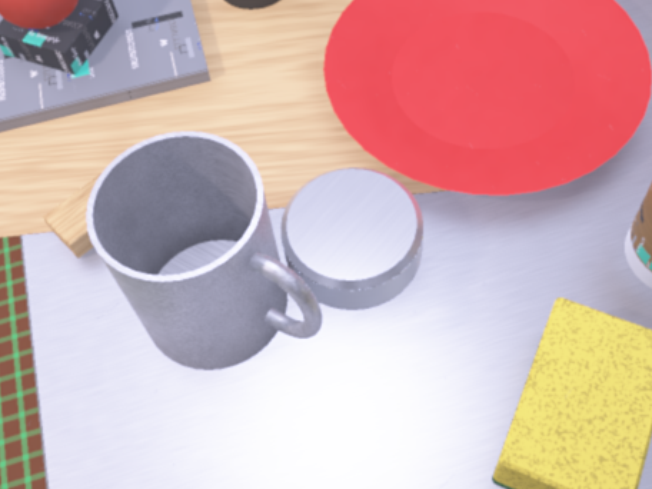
1000 mm — is point column 461, row 260 closer than that to the camera?
Yes.
1000 mm — is the book at column 39, row 93 closer than that to the camera?
Yes.
270 mm — is point column 366, row 159 closer than that to the camera?
No.
1000 mm — is point column 461, row 96 closer than that to the camera?
Yes.
900 mm — is point column 383, row 119 closer than that to the camera?
Yes.
840 mm — is point column 546, row 376 closer than that to the camera?
Yes.
Tell me how far into the scene point column 512, row 7 sits, measured from the camera. (in millimeters) No need to be exact.
Roughly 599 mm.
Estimate the camera's range to point column 208, row 238. (in millimeters) No need to be exact.
Roughly 515 mm.
